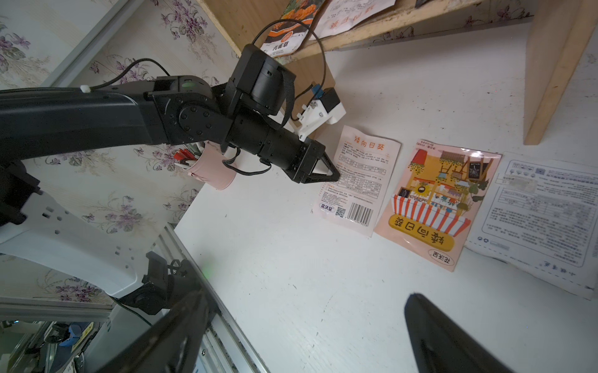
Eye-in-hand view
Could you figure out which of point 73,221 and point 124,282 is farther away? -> point 124,282
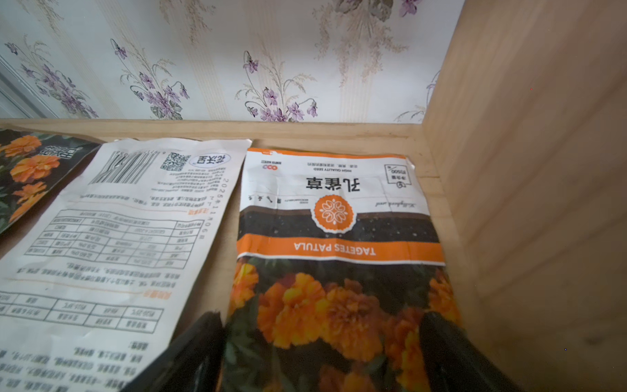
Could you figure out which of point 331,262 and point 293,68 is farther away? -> point 293,68
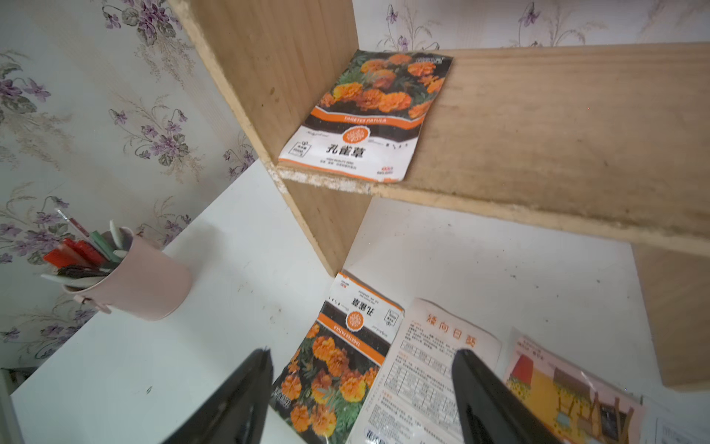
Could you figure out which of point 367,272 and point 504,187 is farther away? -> point 367,272
